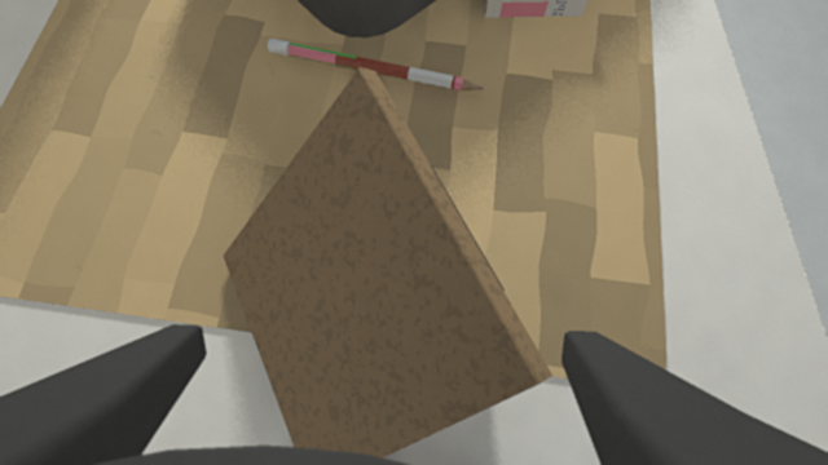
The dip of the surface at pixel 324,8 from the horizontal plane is 90°.
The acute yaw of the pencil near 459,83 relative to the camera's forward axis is 73°.
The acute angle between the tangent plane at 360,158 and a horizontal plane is 46°.
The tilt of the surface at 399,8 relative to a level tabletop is 90°.
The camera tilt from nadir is 21°.
